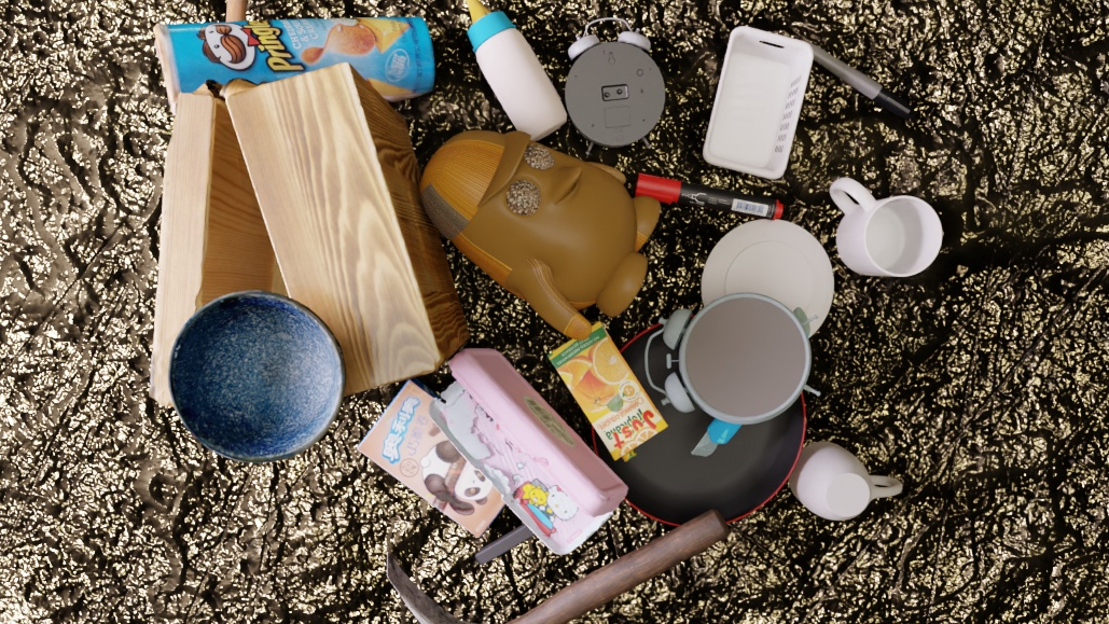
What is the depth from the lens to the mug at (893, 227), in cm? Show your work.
Edge pixels: (836, 232), (943, 231)
Real size across the line of sight ≈ 10.2 cm
Size in pixels = sqrt((943 - 836)^2 + (232 - 231)^2) = 107 px
Focal length ≈ 990 px
Depth = focal length * real size / size in pixels = 990 * 10.2 / 107 = 94.4 cm
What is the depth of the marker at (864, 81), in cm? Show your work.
Edge pixels: (811, 46), (911, 117)
Real size across the line of sight ≈ 11.9 cm
Size in pixels = sqrt((911 - 811)^2 + (117 - 46)^2) = 123 px
Depth = focal length * real size / size in pixels = 990 * 11.9 / 123 = 95.8 cm
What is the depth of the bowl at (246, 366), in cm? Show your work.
Edge pixels: (169, 376), (344, 376)
Real size across the line of sight ≈ 12.0 cm
Size in pixels = 344 - 169 = 175 px
Depth = focal length * real size / size in pixels = 990 * 12.0 / 175 = 67.9 cm
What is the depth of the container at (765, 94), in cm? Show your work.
Edge pixels: (775, 33), (741, 172)
Real size across the line of sight ≈ 13.7 cm
Size in pixels = sqrt((775 - 741)^2 + (172 - 33)^2) = 143 px
Depth = focal length * real size / size in pixels = 990 * 13.7 / 143 = 94.8 cm
